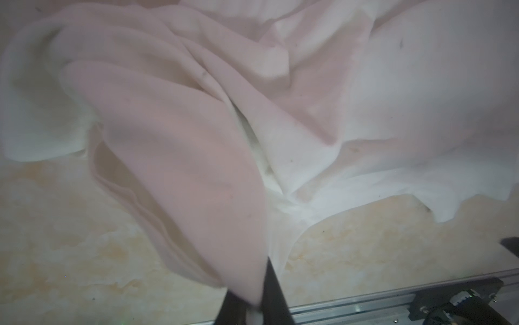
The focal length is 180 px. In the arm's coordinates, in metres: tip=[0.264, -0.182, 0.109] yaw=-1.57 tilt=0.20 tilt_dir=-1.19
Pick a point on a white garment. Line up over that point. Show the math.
White garment: pixel (372, 91)
Going straight down, the gripper lands at: (233, 176)
Gap right in the image ≈ 0.133 m
Gap up in the image ≈ 0.075 m
Image right, in the arm's axes = (cos(yaw), sin(yaw)) = (cos(-1.57), sin(-1.57)) = (0.001, -1.000)
Image up, in the arm's axes = (-sin(yaw), cos(yaw)) = (1.000, 0.001)
Move = gap right × image right + gap up × image up = 0.133 × (0.001, -1.000) + 0.075 × (1.000, 0.001) = (0.075, -0.133) m
Target = tip + move = (0.264, -0.182) + (0.075, -0.133) = (0.339, -0.315) m
Distance to move = √(0.075² + (-0.133)²) = 0.153 m
Lined up before the move (within 0.02 m)? 0.153 ≥ 0.02, so no
